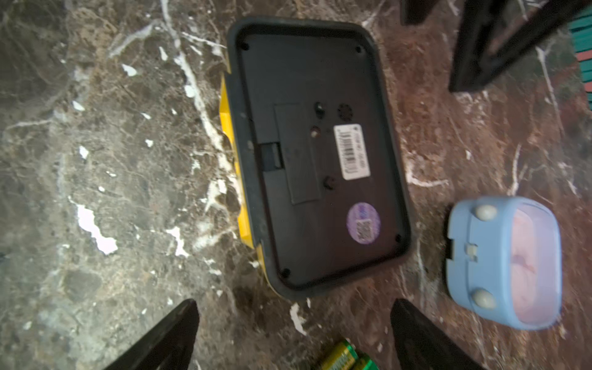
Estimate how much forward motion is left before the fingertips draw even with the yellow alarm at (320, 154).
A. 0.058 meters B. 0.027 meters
A
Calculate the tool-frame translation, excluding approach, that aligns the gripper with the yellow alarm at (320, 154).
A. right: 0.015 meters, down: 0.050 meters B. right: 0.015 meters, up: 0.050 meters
B
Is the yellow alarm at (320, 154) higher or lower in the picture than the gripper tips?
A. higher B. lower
A
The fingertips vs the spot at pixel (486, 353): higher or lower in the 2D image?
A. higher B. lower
A
